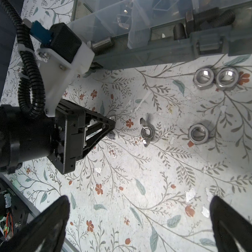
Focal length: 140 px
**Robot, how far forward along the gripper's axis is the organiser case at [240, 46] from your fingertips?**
10.5 cm

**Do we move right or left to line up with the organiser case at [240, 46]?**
right

